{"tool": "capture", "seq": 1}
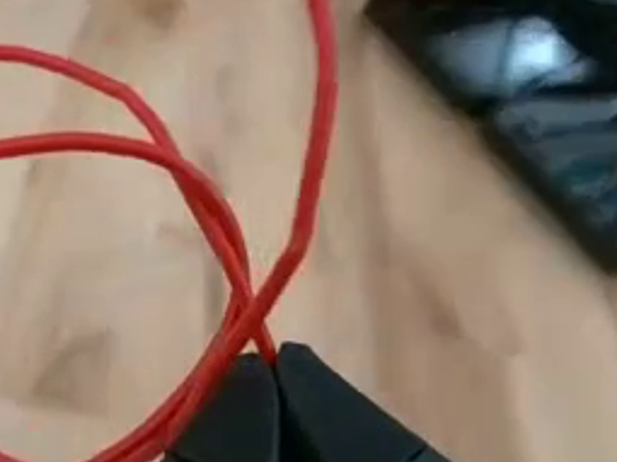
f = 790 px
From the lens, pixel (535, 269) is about 323 mm away.
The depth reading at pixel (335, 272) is 277 mm.
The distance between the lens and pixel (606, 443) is 271 mm.
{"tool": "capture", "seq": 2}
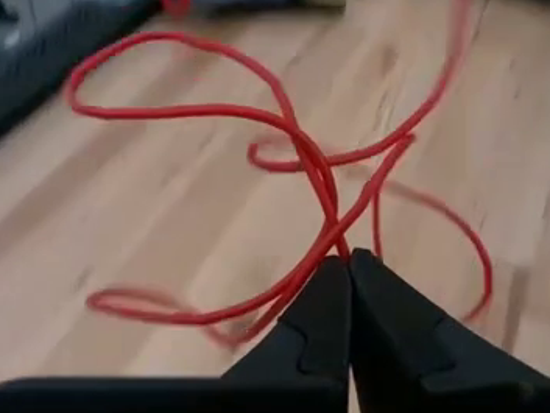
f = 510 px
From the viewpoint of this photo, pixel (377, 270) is 95 mm away.
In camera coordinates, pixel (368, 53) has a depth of 436 mm.
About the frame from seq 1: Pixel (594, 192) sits 346 mm from the camera.
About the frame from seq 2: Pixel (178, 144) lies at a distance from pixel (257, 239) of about 102 mm.
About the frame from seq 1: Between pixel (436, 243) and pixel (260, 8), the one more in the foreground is pixel (436, 243).
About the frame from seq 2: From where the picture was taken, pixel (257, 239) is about 314 mm away.
